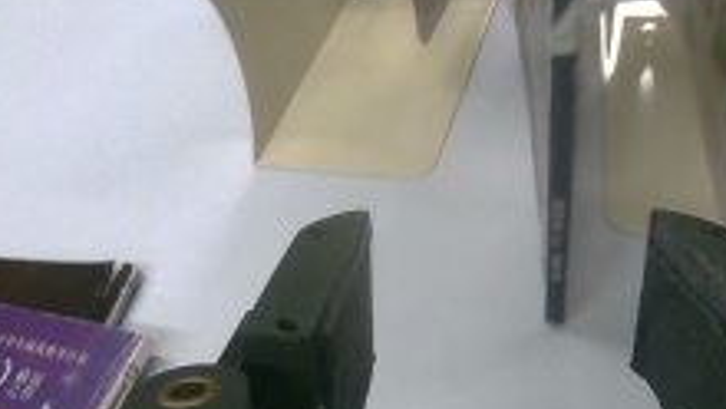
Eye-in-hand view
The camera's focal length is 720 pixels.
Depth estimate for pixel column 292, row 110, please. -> 0.353 m
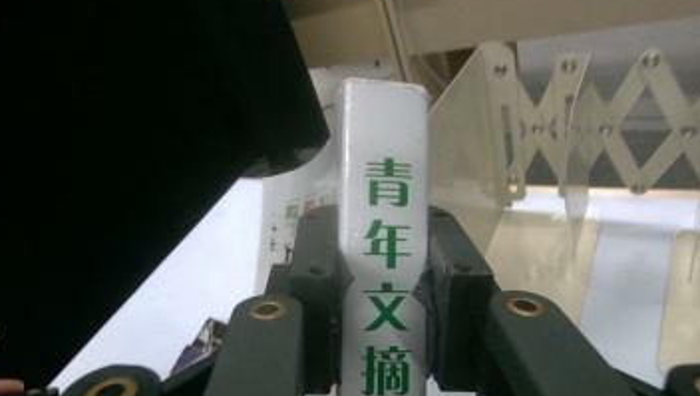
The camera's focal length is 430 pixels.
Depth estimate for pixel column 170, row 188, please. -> 1.477 m
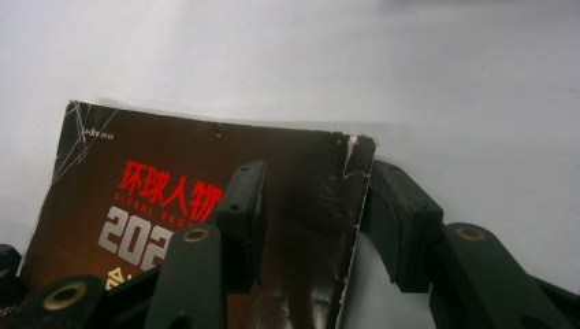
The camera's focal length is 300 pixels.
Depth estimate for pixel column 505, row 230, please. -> 0.092 m
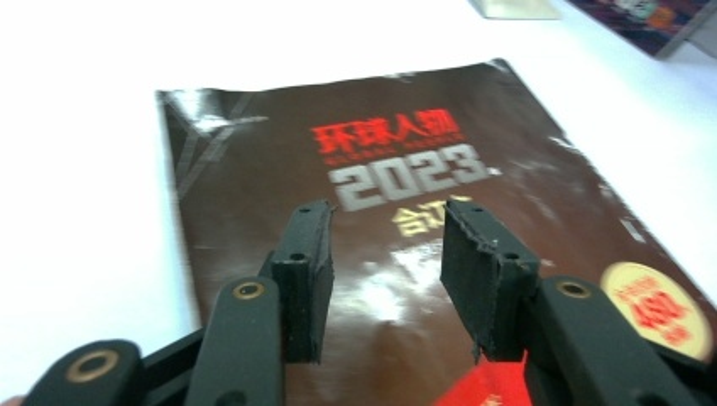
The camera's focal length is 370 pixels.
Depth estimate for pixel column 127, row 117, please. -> 0.168 m
